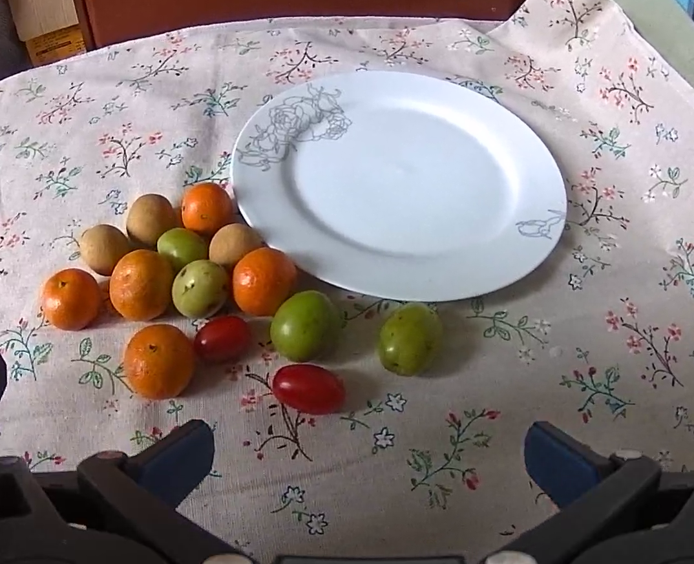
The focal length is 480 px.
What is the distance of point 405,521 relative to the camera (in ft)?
0.591

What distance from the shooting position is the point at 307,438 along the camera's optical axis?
0.201 metres

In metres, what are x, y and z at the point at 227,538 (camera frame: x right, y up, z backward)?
(-0.050, -0.104, -0.173)

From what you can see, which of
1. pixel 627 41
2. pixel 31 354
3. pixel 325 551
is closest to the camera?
pixel 325 551

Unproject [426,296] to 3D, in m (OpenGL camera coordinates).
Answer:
(0.038, -0.007, -0.229)

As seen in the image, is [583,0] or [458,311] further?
[583,0]

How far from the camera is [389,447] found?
0.200 m

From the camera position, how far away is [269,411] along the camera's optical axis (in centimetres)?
20.8

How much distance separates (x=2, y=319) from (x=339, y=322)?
19.7 cm

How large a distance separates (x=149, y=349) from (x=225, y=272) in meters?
0.050

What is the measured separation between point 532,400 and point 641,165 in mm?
219

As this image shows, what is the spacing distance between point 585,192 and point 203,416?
11.08 inches

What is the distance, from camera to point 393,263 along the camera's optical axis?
0.808ft

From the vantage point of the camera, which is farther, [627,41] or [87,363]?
[627,41]

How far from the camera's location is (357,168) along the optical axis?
0.295 meters

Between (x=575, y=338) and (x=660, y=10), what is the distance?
266mm

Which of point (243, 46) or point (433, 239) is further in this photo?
point (243, 46)

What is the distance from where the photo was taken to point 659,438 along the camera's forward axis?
20.1 centimetres

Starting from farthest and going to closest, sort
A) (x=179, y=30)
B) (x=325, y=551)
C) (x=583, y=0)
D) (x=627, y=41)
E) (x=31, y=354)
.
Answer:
(x=179, y=30), (x=583, y=0), (x=627, y=41), (x=31, y=354), (x=325, y=551)

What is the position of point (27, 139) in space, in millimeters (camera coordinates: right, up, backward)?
(-261, 120, -318)

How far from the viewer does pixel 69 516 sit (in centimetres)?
7.4

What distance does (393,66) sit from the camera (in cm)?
35.7

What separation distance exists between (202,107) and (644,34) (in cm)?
34.7
